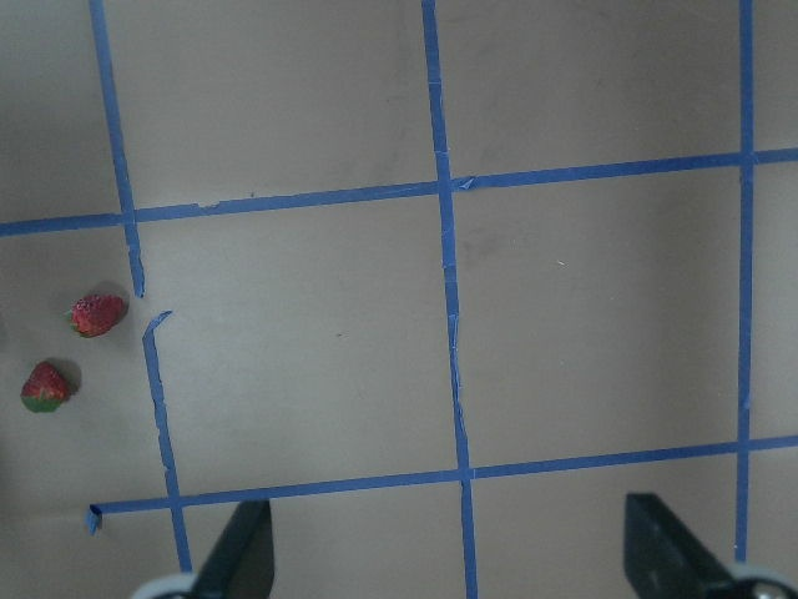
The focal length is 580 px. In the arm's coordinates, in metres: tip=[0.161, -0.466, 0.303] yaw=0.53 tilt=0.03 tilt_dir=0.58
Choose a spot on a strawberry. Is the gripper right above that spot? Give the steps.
Strawberry: at (45, 389)
Spot straight below the gripper: (409, 334)
Error right in the picture ~ -0.281 m
Error up in the picture ~ -0.032 m
Picture right, in the arm's axes = (cos(yaw), sin(yaw)) = (cos(0.53), sin(0.53)) = (0.863, 0.506)
Picture up, in the arm's axes = (-sin(yaw), cos(yaw)) = (-0.506, 0.863)
Move = error right * picture right + error up * picture up = -0.281 * (0.863, 0.506) + (-0.032) * (-0.506, 0.863) = (-0.226, -0.170) m
New position = tip + move = (0.161, -0.466) + (-0.226, -0.170) = (-0.065, -0.636) m
Distance to move = sqrt((-0.226)**2 + (-0.170)**2) = 0.283 m
Lined up (within 0.02 m)? 0.283 >= 0.02, so no
